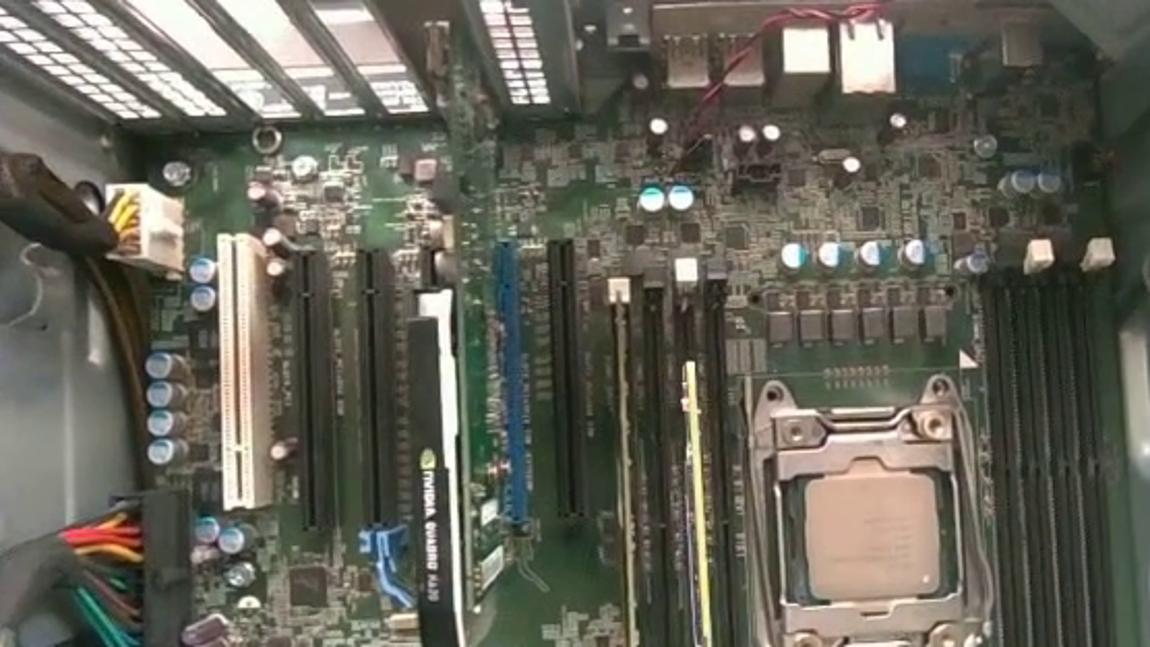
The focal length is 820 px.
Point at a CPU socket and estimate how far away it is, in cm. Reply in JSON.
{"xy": [871, 571], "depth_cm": 26.4}
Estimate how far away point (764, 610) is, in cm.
26.7
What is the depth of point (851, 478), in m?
0.266
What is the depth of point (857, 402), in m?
0.273
